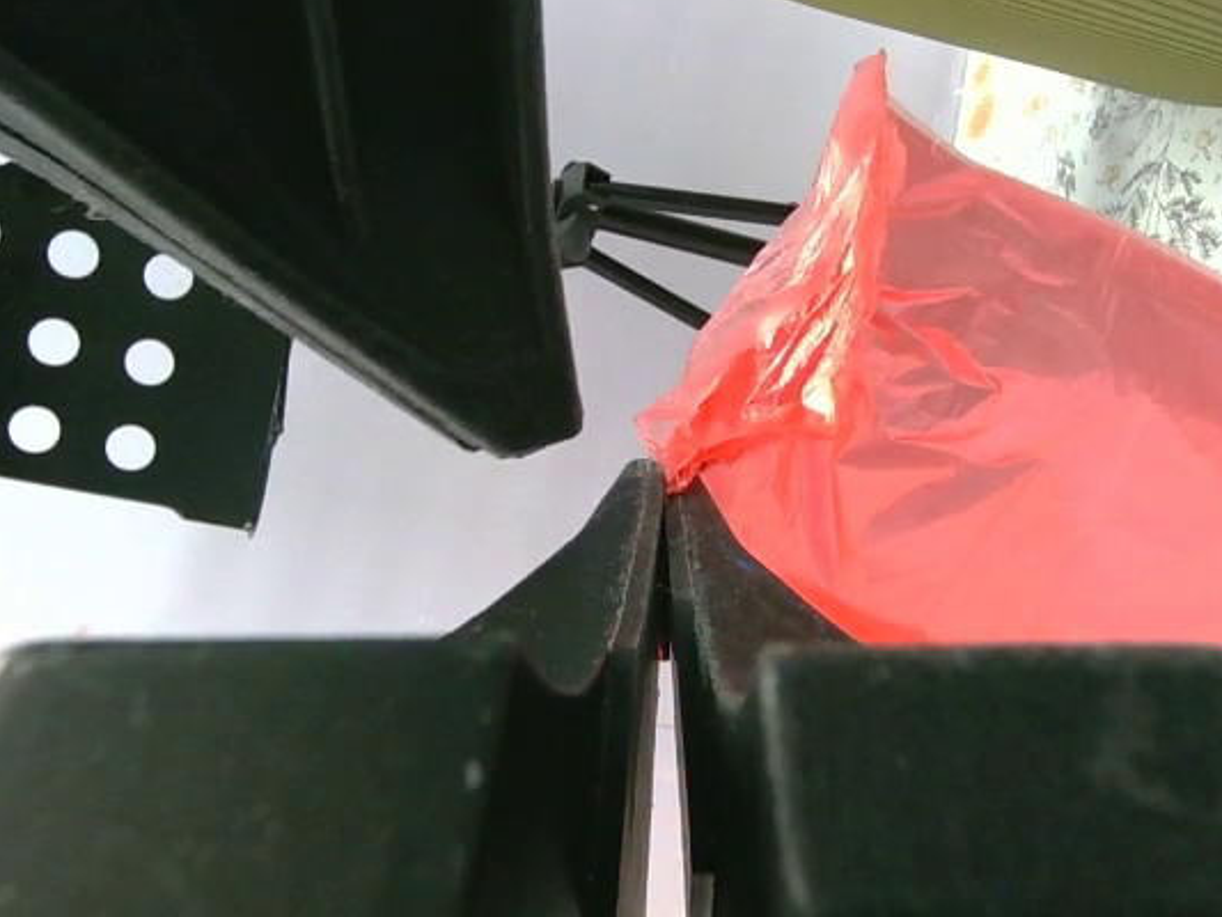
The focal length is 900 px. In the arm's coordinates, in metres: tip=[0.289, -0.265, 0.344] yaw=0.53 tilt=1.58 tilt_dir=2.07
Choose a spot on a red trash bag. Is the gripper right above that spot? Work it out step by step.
Red trash bag: at (984, 418)
Where the gripper would land: (815, 515)
Gap right in the picture ≈ 0.009 m
Gap up in the picture ≈ 0.025 m
Picture right, in the arm's axes = (cos(yaw), sin(yaw)) = (cos(0.53), sin(0.53)) = (0.863, 0.506)
Picture up, in the arm's axes = (-sin(yaw), cos(yaw)) = (-0.506, 0.863)
Move = gap right × picture right + gap up × picture up = 0.009 × (0.863, 0.506) + 0.025 × (-0.506, 0.863) = (-0.005, 0.026) m
Goal = tip + move = (0.289, -0.265) + (-0.005, 0.026) = (0.284, -0.239) m
Length of the move = √((-0.005)² + 0.026²) = 0.026 m
Lined up (within 0.02 m)? 0.026 ≥ 0.02, so no
